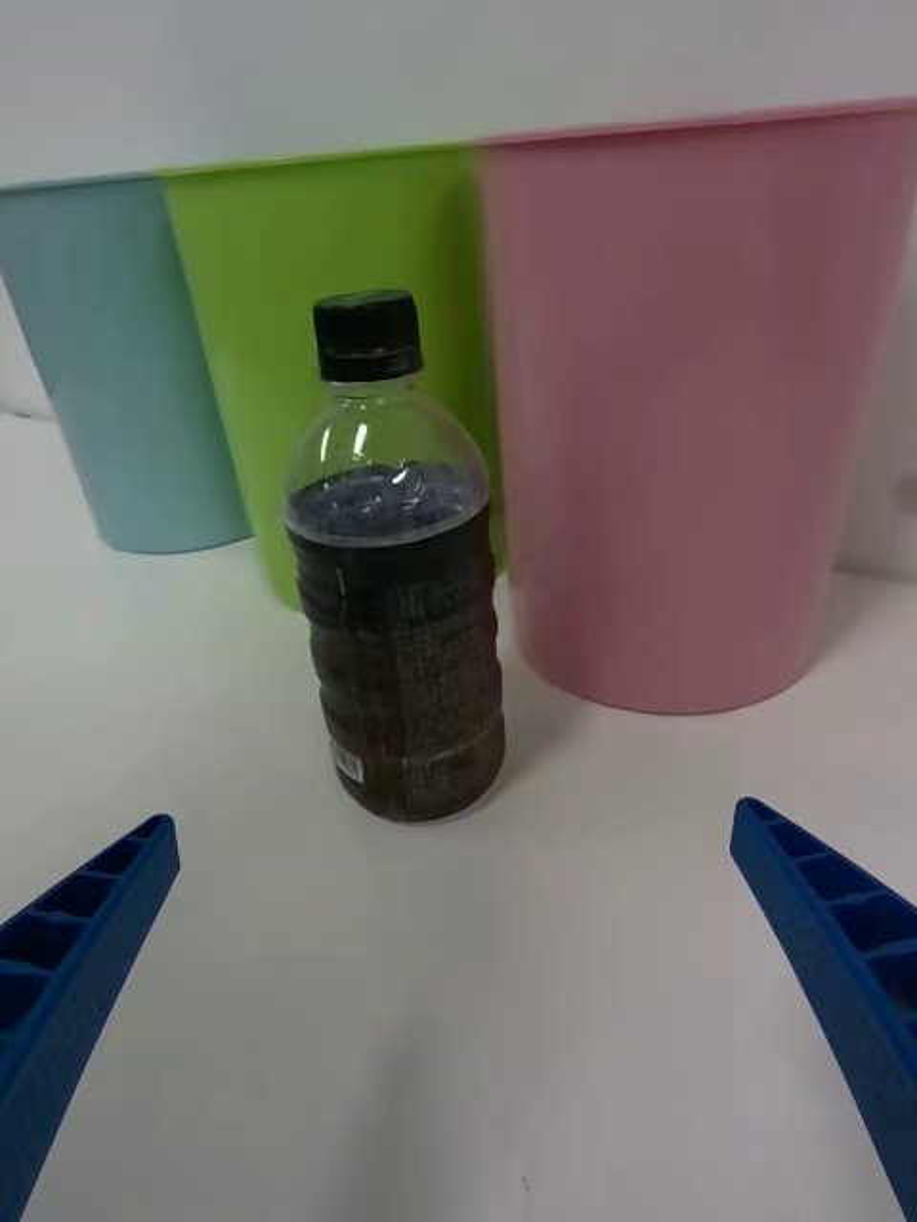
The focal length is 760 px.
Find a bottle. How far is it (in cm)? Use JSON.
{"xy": [400, 573], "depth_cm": 22.8}
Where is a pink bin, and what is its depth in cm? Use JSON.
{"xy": [690, 384], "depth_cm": 25.1}
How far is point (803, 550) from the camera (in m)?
0.29
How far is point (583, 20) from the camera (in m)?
0.36
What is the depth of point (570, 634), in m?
0.33
